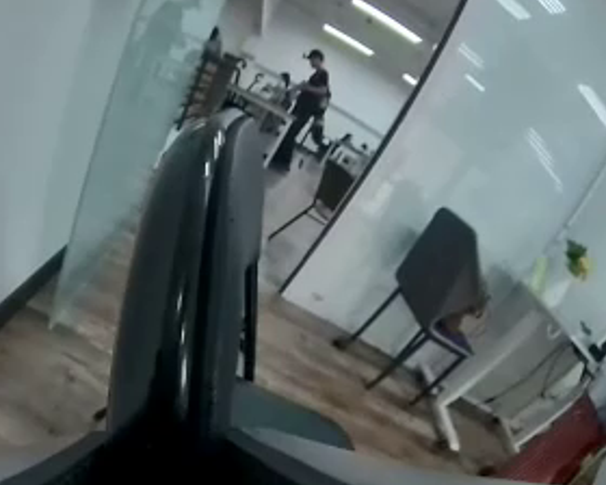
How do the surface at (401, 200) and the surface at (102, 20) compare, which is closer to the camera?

the surface at (102, 20)

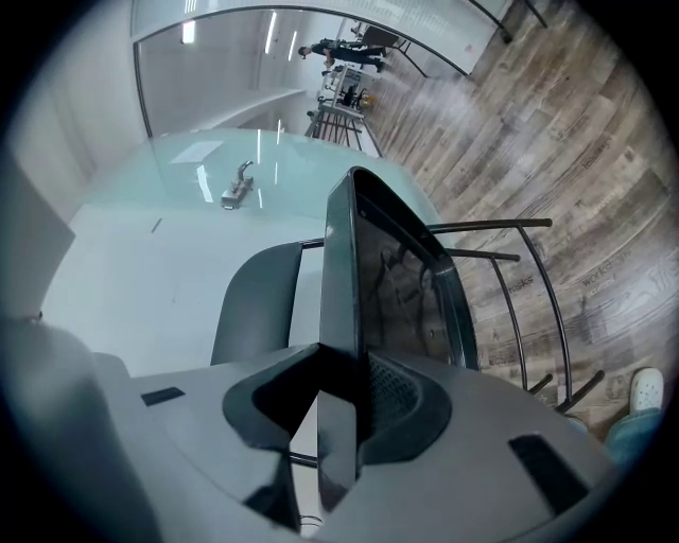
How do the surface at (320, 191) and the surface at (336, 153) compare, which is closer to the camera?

the surface at (320, 191)

